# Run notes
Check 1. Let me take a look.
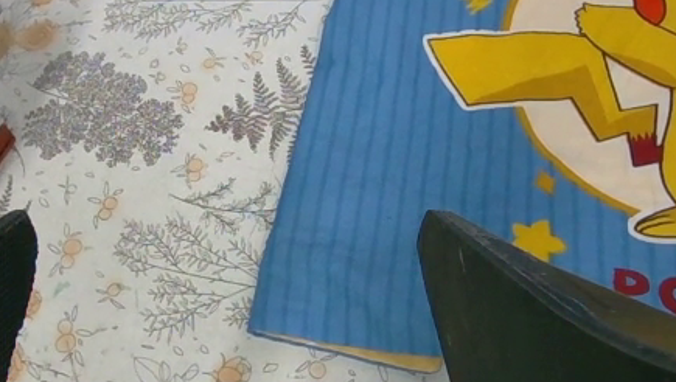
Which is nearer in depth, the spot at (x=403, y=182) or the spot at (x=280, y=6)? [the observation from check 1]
I'd say the spot at (x=403, y=182).
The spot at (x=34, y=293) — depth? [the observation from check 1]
Around 403 millimetres.
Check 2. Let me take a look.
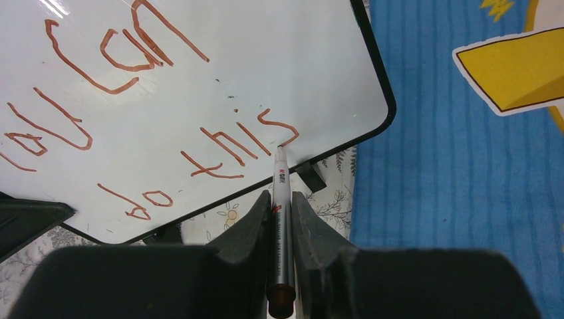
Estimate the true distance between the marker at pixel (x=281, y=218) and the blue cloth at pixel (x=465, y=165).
I'd say 158 millimetres.
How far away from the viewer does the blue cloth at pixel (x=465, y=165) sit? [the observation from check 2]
Around 205 millimetres.
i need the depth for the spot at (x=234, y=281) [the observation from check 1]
Maybe 398 millimetres.
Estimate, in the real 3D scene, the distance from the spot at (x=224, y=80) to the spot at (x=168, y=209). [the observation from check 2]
Somewhere around 137 millimetres.
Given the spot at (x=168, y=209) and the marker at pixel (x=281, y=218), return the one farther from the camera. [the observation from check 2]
Probably the spot at (x=168, y=209).
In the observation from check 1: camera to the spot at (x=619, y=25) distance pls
Somewhere near 431 millimetres.
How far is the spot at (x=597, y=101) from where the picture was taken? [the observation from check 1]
The depth is 414 millimetres.
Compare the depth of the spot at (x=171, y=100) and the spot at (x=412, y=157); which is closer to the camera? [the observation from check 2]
I'd say the spot at (x=171, y=100).
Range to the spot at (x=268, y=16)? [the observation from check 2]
Maybe 151 millimetres.
